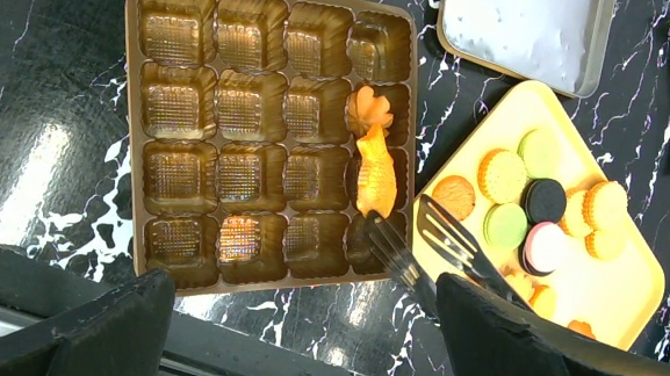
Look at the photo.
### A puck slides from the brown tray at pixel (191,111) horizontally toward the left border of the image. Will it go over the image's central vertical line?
no

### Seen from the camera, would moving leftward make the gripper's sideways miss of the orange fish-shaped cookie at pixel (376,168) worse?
yes

